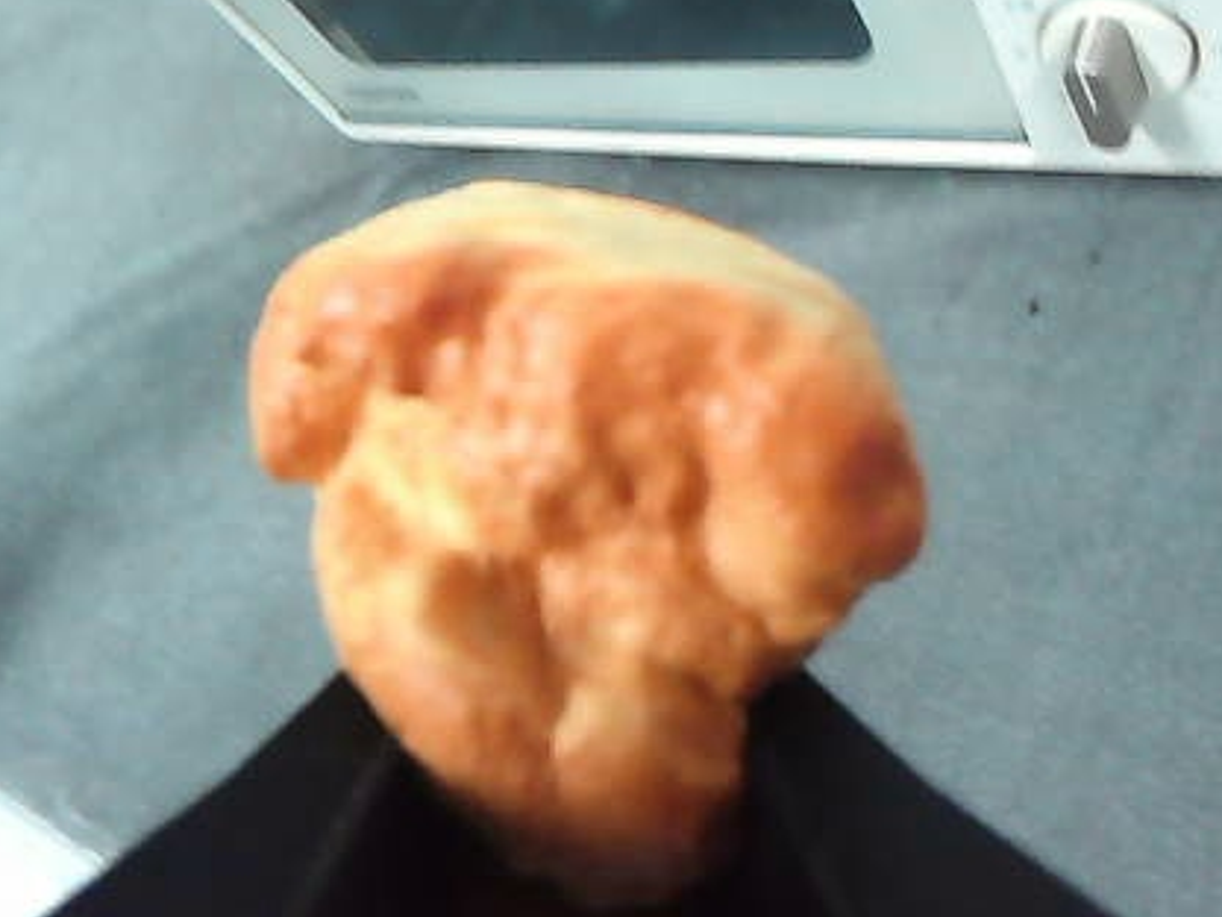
Question: Grasp planning: width of the golden-orange bread at (603, 442)?
1) 0.021 m
2) 0.010 m
3) 0.044 m
4) 0.005 m
Answer: 3)

Question: What is the distance between the camera and the golden-orange bread at (603, 442)?
1) 0.025 m
2) 0.084 m
3) 0.056 m
4) 0.038 m
Answer: 2)

